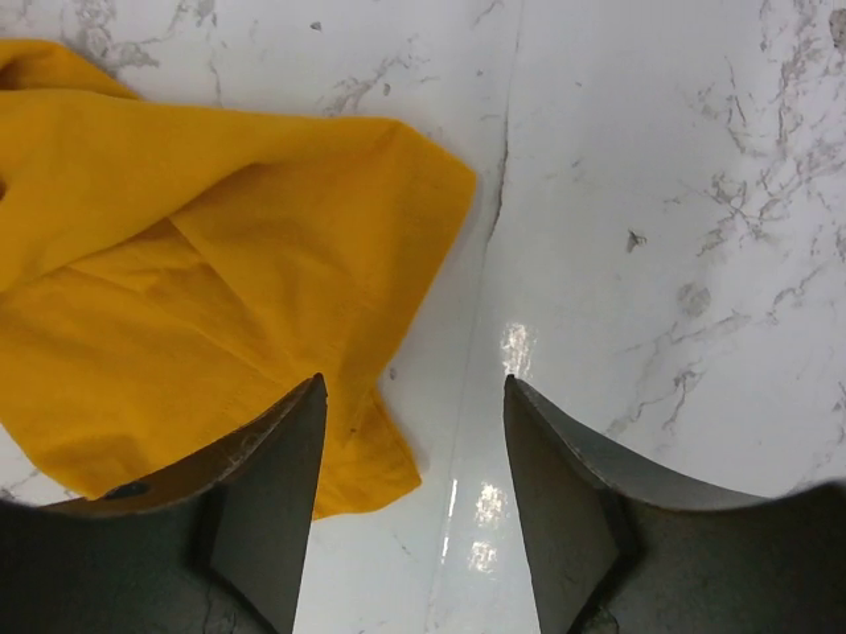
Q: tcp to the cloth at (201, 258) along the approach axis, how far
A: 5.2 cm
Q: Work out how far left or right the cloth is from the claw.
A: left by 7.4 cm
